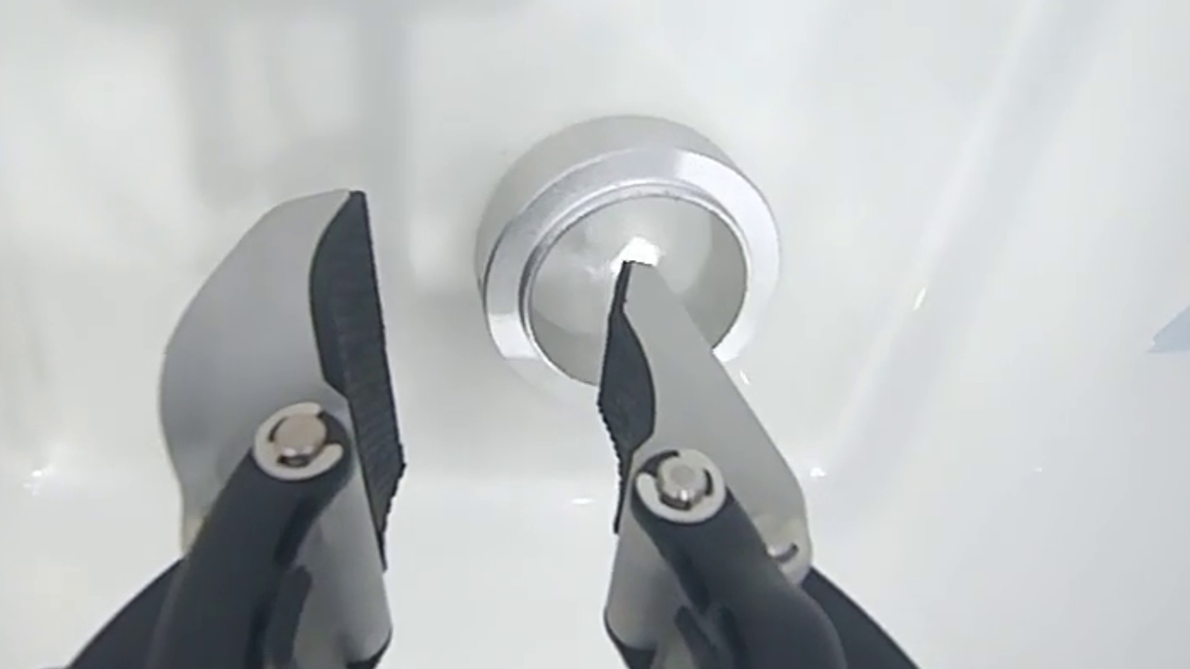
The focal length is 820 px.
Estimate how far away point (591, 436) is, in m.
0.164
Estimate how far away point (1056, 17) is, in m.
0.131
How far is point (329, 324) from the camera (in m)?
0.101
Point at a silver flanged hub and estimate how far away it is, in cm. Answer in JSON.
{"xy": [603, 194], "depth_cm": 12.7}
